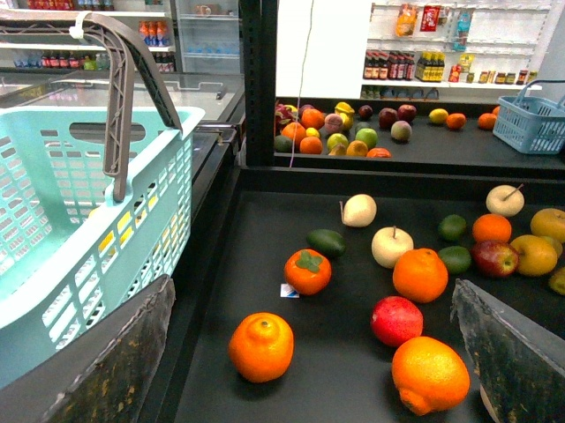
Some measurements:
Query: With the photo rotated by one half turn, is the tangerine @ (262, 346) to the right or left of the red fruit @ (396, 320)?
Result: Right
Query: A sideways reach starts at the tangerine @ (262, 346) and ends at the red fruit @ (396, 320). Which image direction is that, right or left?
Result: Right
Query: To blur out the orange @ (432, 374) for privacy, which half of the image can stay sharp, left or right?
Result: Left
